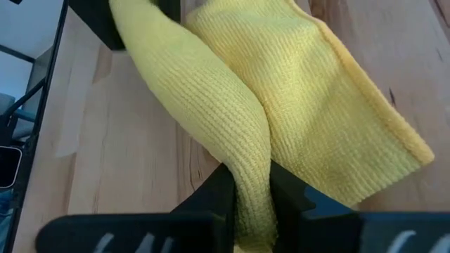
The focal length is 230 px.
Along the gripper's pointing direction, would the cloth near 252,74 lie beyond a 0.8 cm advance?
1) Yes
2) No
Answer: 1)
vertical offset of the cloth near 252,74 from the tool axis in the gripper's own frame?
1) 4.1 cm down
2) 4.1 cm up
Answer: 2)
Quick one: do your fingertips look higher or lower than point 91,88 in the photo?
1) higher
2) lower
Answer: 2)
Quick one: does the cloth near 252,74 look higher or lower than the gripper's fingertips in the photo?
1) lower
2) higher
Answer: 2)
